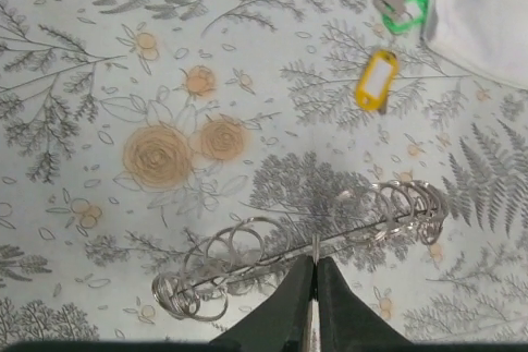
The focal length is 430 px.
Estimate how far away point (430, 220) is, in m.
0.334
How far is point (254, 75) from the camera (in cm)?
28.4
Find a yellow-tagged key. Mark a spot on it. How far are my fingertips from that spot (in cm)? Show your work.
Where the fingertips would meet: at (312, 264), depth ≈ 14.9 cm
Yellow-tagged key: at (373, 81), depth ≈ 31.6 cm
Ahead = object depth - fingertip depth = 31.6 - 14.9 = 16.7 cm
Right of the fingertips ≈ 4.1 cm
Down from the fingertips ≈ -11.6 cm
Straight-line distance = √(ahead² + right² + down²) = √(16.7² + 4.1² + (-11.6)²) = 20.7 cm
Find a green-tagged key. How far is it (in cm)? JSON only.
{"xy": [403, 12], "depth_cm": 33.2}
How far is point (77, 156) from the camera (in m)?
0.241
